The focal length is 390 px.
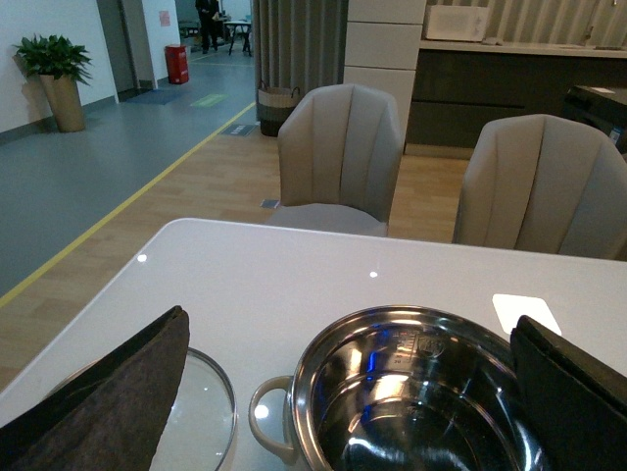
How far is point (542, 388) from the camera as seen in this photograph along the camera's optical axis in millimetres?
88

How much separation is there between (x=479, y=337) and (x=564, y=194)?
983 mm

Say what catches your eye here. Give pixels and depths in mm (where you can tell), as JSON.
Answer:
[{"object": "pot", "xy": [421, 393], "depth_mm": 425}, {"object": "glass lid", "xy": [201, 413]}]

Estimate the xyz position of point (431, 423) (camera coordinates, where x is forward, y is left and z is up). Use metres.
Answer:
(0.413, -0.126, -0.193)

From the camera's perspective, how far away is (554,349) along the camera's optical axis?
0.085 metres

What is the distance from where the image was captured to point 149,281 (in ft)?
2.294

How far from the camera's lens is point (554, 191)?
1162 millimetres

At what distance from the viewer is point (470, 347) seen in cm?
39.7

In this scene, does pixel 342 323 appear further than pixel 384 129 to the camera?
No

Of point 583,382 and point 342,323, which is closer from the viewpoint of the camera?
point 583,382

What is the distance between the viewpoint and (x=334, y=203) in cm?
167.1

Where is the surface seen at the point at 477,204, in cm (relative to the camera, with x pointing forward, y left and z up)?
(114.2, -48.3, 10.7)

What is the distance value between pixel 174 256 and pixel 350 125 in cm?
99.5

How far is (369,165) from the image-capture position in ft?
4.989

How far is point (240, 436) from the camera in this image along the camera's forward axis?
445 mm

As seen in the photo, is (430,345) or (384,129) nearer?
(430,345)

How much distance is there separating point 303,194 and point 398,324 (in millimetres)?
1264

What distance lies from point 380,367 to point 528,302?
0.397m
